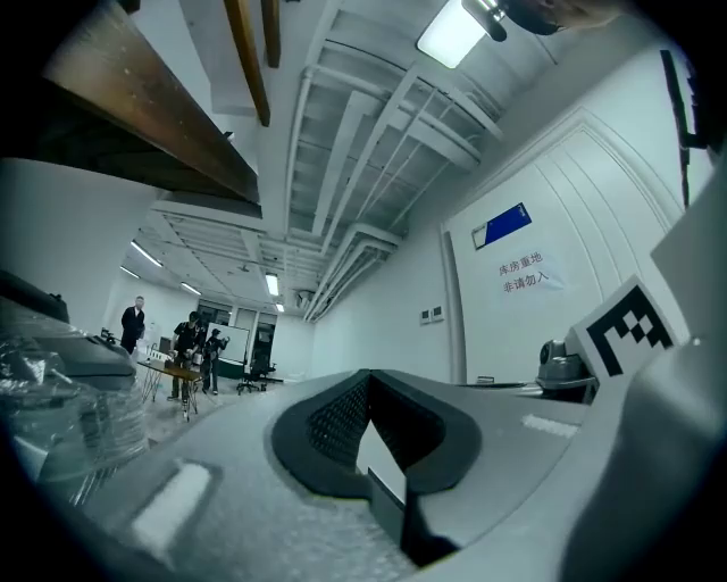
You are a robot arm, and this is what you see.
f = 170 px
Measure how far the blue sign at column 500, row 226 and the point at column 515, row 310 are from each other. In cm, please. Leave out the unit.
37.8

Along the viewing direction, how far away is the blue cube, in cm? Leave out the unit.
not visible

